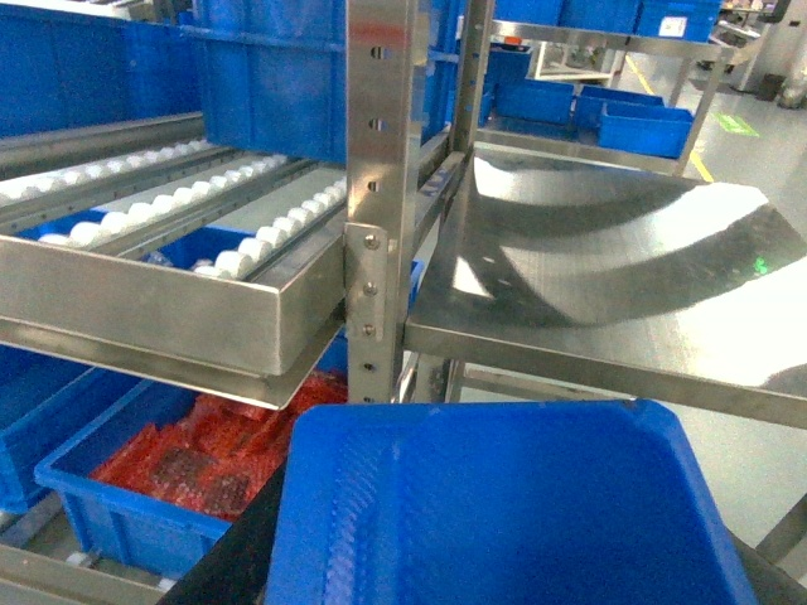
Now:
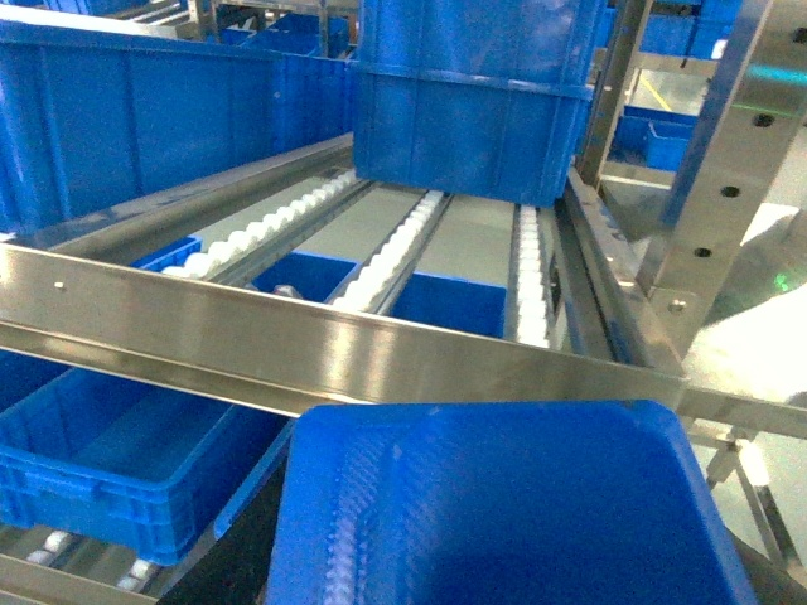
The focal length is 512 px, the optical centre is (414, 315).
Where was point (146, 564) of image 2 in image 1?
out of view
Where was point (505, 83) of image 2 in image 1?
[324, 46]
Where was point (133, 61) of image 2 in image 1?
out of view
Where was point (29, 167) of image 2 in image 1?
out of view
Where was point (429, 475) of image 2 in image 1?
on the gripper
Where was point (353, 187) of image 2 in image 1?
[203, 152]
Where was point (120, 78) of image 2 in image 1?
out of view
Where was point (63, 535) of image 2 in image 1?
out of view
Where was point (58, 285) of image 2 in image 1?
out of view
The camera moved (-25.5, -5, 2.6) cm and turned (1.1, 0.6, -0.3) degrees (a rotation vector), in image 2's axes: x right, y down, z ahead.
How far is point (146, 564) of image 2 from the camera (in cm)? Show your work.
Same point in image 1: out of view, so can't triangulate
Depth by eye ≈ 73.9 cm
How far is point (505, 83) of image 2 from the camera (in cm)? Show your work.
Same point in image 1: (324, 46)
Lens distortion: small
Corrected for the turn = (324, 46) rotated by (-1.1, -0.6, 0.3) degrees = (321, 57)
Parallax in x = 321 − 505 = -184 px
Pixels from centre = 321 − 414 = -93 px
Depth = (focal length × move right − pixels from centre × move ahead) ÷ parallax = (512 × (-25.5) − (-93) × 2.6) ÷ (-184) = (-13056 − (-241.8)) ÷ (-184) = -12814.2 ÷ (-184) = 69.6 cm
